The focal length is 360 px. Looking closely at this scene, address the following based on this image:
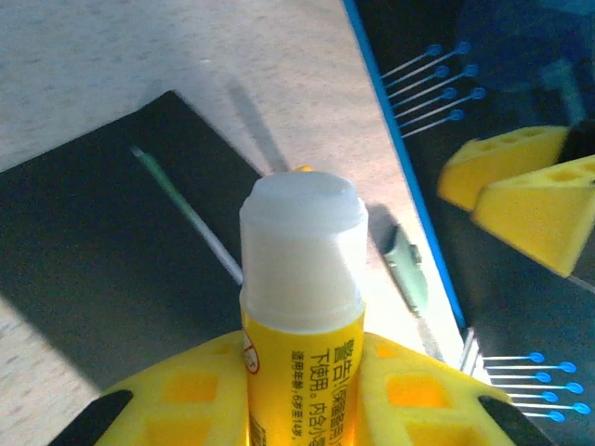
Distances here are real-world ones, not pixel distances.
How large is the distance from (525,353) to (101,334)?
667 millimetres

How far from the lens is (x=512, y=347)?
2.032 feet

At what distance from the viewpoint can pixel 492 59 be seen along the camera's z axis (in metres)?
0.539

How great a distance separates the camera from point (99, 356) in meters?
0.187

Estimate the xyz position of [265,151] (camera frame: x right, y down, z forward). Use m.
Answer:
(-0.029, -0.065, 0.333)

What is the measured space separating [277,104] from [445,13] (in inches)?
14.93

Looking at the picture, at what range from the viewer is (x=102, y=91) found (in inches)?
8.86

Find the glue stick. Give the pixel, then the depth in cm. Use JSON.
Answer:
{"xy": [302, 269], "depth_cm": 5.7}

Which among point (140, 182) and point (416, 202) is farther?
point (416, 202)

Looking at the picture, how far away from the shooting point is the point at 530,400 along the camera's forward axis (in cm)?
62.2

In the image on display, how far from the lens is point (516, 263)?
58.6cm

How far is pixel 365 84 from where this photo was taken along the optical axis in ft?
1.823

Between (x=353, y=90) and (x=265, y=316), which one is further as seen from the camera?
(x=353, y=90)

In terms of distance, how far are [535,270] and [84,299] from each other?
62.5 centimetres

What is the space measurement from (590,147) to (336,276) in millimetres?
182

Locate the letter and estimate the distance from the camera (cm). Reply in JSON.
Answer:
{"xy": [121, 251], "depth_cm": 20.9}

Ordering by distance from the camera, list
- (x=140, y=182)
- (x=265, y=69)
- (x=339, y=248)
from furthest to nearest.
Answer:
(x=265, y=69)
(x=140, y=182)
(x=339, y=248)

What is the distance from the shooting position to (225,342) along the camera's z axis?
0.275 ft

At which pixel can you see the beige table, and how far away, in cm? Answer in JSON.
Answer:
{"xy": [139, 56], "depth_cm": 25.2}

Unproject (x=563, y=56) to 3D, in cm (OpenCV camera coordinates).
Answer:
(36.6, -22.8, 49.2)

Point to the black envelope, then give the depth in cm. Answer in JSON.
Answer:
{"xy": [102, 251], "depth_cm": 20.1}
